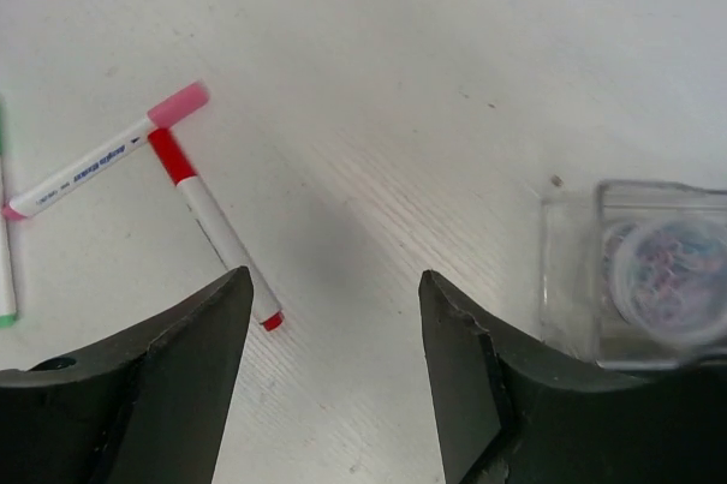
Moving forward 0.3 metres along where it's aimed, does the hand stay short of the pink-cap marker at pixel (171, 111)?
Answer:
no
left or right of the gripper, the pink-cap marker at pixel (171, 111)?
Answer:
left
